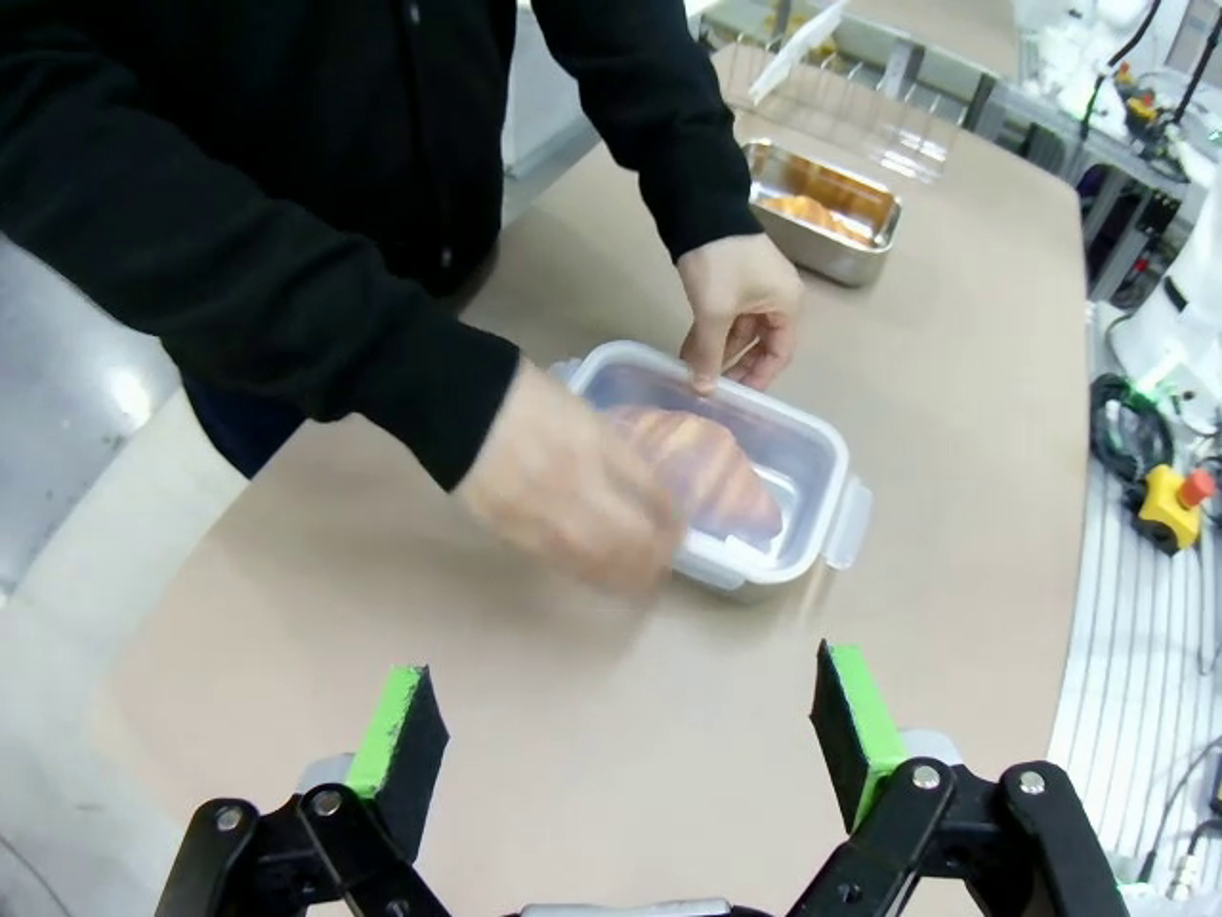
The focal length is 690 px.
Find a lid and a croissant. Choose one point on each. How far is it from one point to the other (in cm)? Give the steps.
Lid: pixel (753, 467), depth ≈ 46.8 cm
Croissant: pixel (697, 457), depth ≈ 45.2 cm
Gap across the image ≈ 4.1 cm
Depth gap = 46.8 - 45.2 = 1.6 cm
Total distance = √(gap across the image² + depth gap²) = √(4.1² + 1.6²) = 4.4 cm
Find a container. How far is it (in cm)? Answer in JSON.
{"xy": [863, 205], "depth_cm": 66.1}
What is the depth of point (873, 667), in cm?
42.4
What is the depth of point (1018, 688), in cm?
41.7
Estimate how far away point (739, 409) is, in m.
0.47
